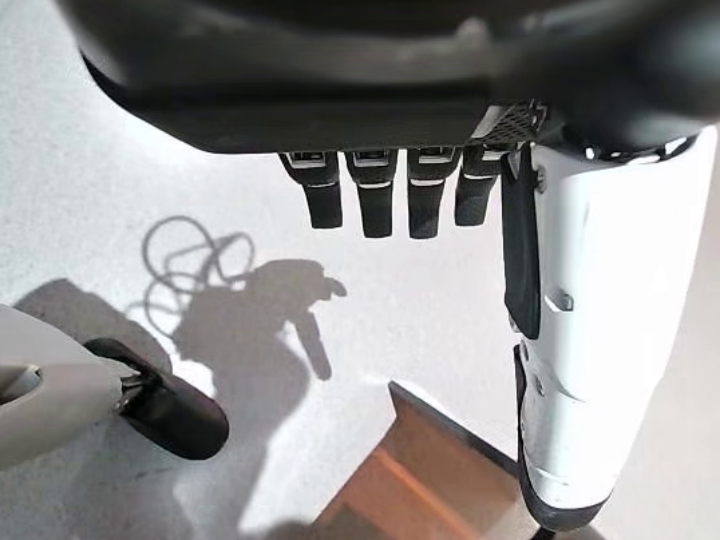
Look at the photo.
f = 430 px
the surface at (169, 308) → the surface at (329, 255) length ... 20.2 cm
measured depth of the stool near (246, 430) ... not in the image
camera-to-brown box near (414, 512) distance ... 56.2 cm
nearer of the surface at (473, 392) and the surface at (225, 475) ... the surface at (225, 475)
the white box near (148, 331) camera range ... no white box in this image
